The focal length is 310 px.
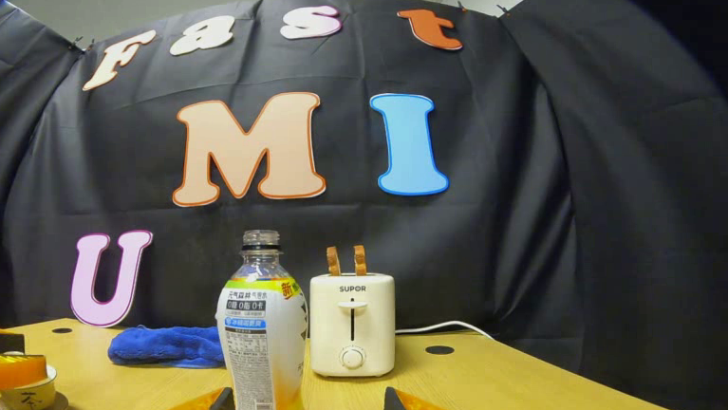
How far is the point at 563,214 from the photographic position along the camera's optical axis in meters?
0.631

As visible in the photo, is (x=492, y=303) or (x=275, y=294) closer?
(x=275, y=294)

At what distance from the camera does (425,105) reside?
0.747 m

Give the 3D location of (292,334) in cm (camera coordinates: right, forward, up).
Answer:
(-4.3, 16.9, -9.0)

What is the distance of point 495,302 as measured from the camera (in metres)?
0.628

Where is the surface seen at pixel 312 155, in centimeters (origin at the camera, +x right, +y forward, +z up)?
(-11.9, 72.5, 13.9)

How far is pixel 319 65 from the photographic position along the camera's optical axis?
31.42 inches

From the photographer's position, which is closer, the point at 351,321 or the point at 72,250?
the point at 351,321

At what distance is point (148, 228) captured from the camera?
67.4 cm

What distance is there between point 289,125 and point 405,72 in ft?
1.190

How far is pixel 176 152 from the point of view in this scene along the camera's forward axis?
0.730 m

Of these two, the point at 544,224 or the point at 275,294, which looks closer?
the point at 275,294

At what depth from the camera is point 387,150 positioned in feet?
2.367

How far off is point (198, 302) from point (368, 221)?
1.552 ft

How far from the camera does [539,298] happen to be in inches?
24.04

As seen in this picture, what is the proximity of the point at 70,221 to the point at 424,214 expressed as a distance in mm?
1112

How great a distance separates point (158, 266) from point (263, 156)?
427mm

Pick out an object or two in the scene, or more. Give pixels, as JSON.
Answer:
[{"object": "water bottle", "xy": [266, 350]}]
